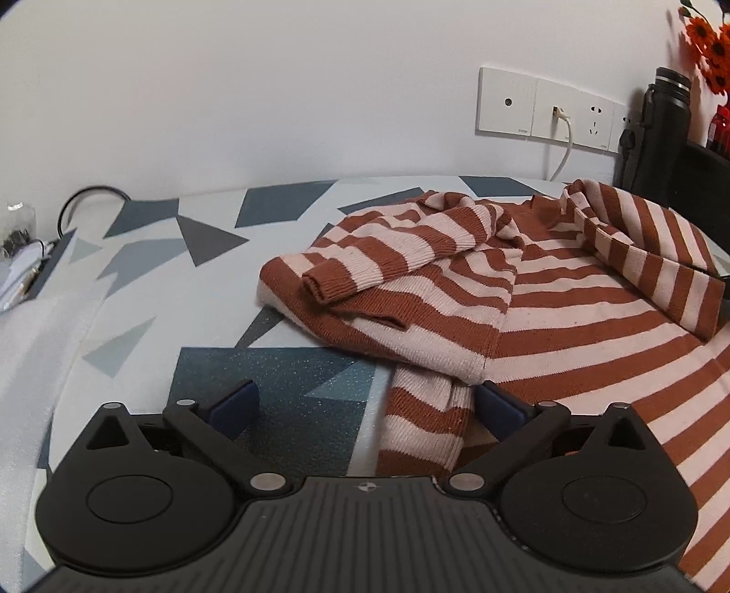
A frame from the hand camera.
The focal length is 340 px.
The spot at pixel <155, 364> is how far from the camera, in metres? Tell me briefly.

It's about 0.170m away.

What's the range from the camera to the spot at pixel <582, 330>, in metres? Tell me briefly.

The spot at pixel <582, 330> sits about 0.183m away.

How much more remote from the camera is the spot at pixel <373, 395> than the spot at pixel <245, 459>, in metres? Tell me briefly.

by 0.092m

What depth does the camera see the spot at pixel <184, 312> at, in metres? Tell me briefly.

It's 0.207m away.

what depth is the spot at pixel <482, 163> at
In metres, please. Tell me briefly.

Close to 0.416m.

What is the distance between the camera and the spot at pixel <559, 506>, in metres? Tell me briefly.

Close to 0.046m.

What is the direct line distance between the spot at pixel <373, 395> and the spot at pixel <582, 330>, in metres? Tell me briefly.

That's roughly 0.139m.

Quick check: how far is the spot at pixel <245, 459> from the spot at pixel <155, 364>, in metres? Tell me briefly.

approx 0.141m

